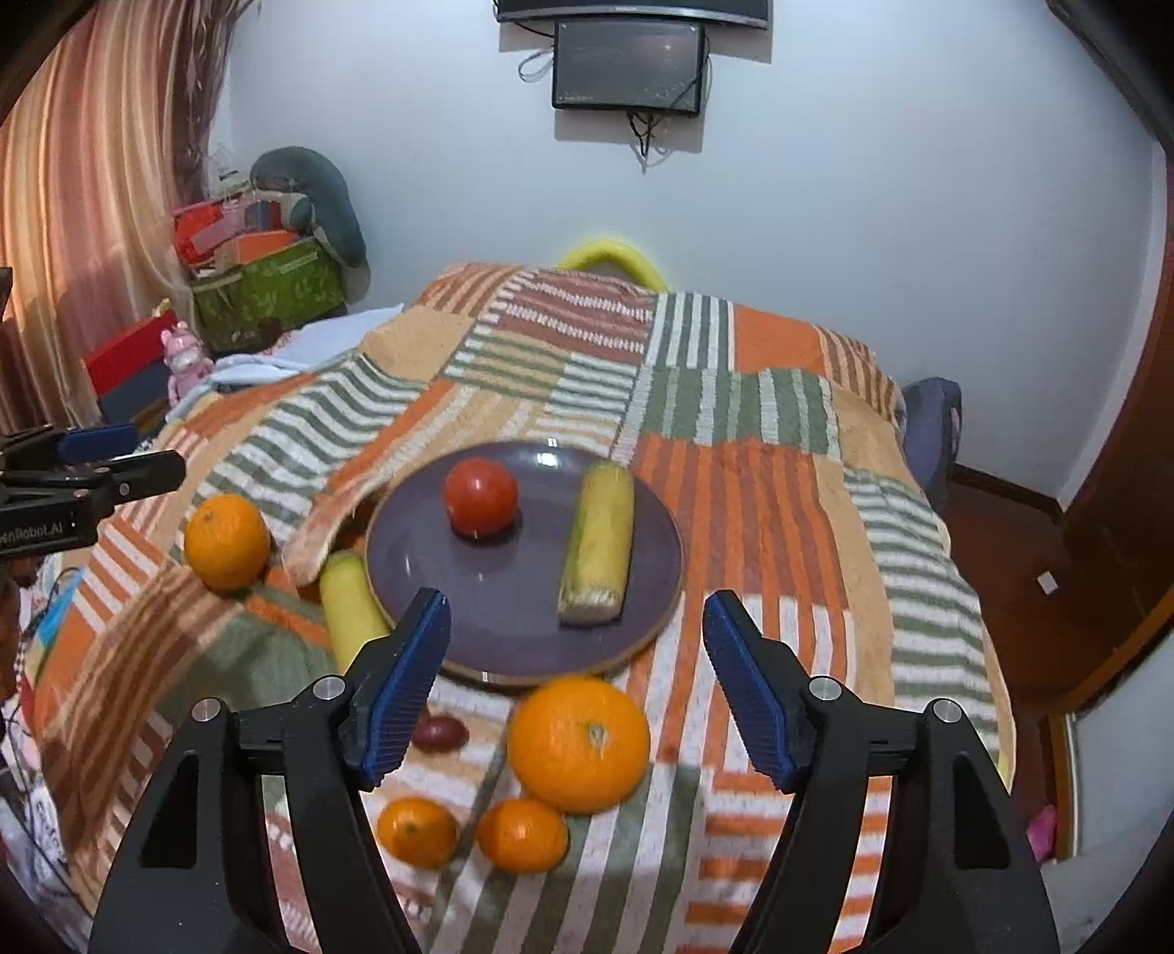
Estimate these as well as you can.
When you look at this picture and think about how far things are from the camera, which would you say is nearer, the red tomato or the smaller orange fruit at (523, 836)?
the smaller orange fruit
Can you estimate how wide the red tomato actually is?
approximately 4 cm
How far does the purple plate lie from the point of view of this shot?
approximately 26 cm
